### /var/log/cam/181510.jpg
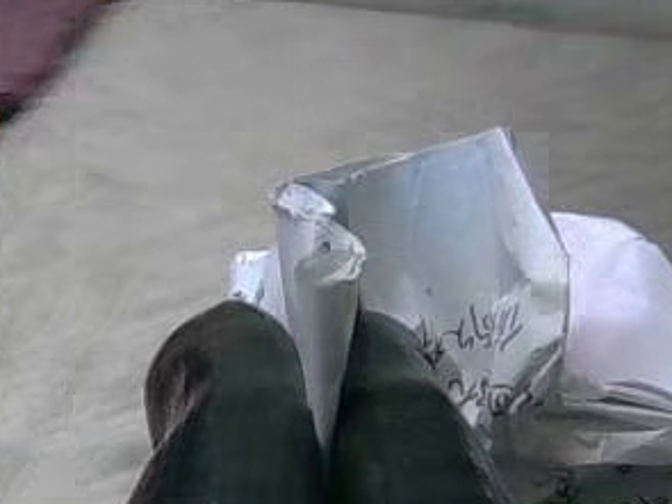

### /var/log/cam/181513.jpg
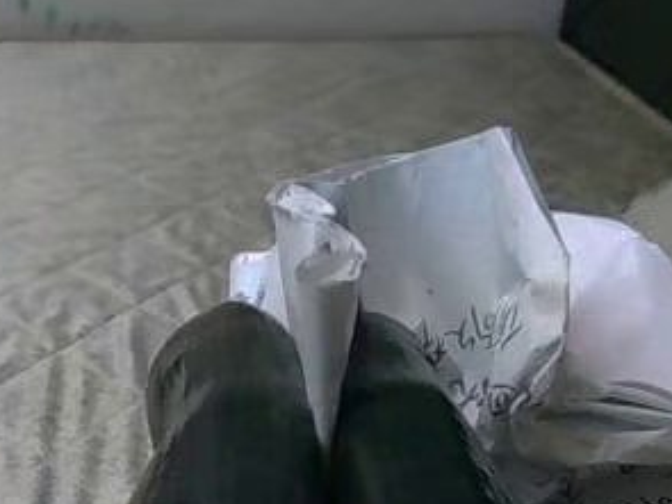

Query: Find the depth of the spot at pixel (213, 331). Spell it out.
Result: eight centimetres
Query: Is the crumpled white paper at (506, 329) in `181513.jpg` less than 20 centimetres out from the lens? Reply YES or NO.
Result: YES
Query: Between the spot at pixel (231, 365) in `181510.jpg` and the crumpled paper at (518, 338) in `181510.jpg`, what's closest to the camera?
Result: the spot at pixel (231, 365) in `181510.jpg`
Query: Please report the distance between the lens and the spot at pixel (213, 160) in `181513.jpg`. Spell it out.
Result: one hundred four centimetres
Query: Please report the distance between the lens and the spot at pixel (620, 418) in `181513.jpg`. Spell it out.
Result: eleven centimetres
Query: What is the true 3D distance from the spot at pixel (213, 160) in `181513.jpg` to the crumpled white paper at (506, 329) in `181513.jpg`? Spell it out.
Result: ninety-five centimetres
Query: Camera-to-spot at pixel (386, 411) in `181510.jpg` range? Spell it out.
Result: seven centimetres
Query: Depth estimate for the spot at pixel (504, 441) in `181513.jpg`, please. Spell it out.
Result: eleven centimetres
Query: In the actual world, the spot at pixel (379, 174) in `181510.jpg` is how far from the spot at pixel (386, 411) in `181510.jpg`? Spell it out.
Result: five centimetres
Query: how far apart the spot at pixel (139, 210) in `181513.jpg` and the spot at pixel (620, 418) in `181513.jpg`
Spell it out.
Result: eighty-five centimetres
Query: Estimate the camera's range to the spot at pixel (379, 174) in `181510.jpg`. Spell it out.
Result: eleven centimetres
